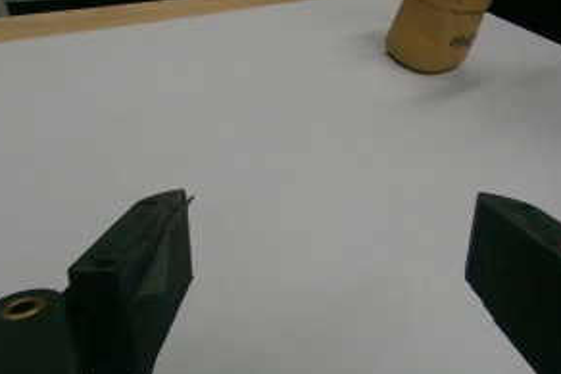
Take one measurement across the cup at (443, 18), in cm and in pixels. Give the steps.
Real size ≈ 7.3 cm
Endpoints: (403, 1), (475, 33)
Size in pixels = sqrt((475 - 403)^2 + (33 - 1)^2) = 79 px
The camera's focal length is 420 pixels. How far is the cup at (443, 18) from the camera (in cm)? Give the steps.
Distance from the camera = focal length * real size / size in pixels = 420 * 7.3 / 79 = 38.8 cm
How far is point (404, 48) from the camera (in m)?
0.392
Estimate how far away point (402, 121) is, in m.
0.333
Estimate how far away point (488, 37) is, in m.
0.506
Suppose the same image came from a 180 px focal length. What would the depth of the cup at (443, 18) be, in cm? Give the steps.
Distance from the camera = focal length * real size / size in pixels = 180 * 7.3 / 79 = 16.6 cm
